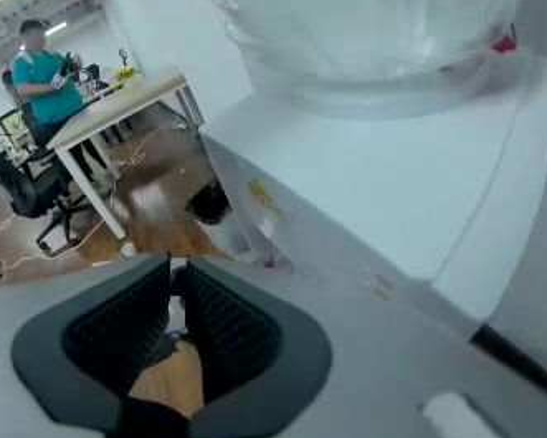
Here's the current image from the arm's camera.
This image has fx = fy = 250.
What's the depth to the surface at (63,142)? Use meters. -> around 0.93 meters
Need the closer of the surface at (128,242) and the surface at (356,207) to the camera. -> the surface at (356,207)
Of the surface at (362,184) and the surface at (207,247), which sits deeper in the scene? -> the surface at (207,247)
